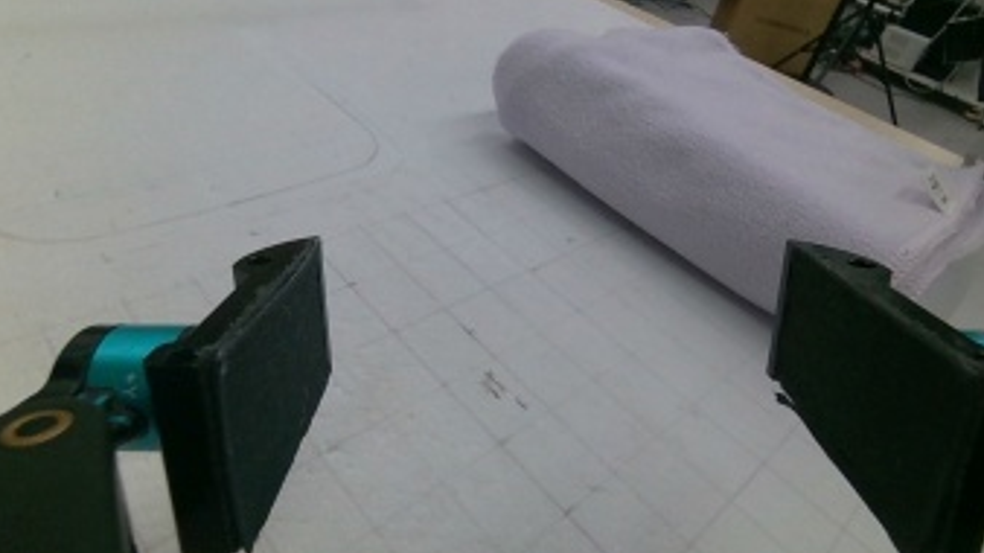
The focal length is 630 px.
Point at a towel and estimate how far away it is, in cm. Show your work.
Position in the image: (723, 161)
Opposite edges: (505, 54), (940, 269)
Size in the image = sqrt((940 - 505)**2 + (269 - 54)**2) = 485 px
Real size ~ 18.5 cm
Depth = focal length * real size / size in the image = 630 * 18.5 / 485 = 24.0 cm
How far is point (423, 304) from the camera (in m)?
0.202
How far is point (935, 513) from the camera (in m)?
0.066
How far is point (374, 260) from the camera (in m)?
0.214
